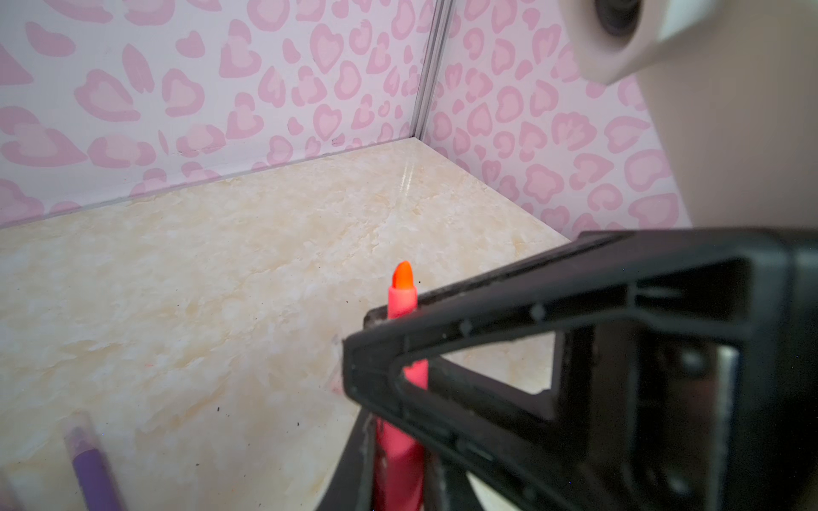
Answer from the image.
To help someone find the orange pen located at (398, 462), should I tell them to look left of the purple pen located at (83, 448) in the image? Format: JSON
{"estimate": "no"}
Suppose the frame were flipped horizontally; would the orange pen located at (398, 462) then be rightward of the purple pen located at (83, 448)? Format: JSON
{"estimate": "no"}
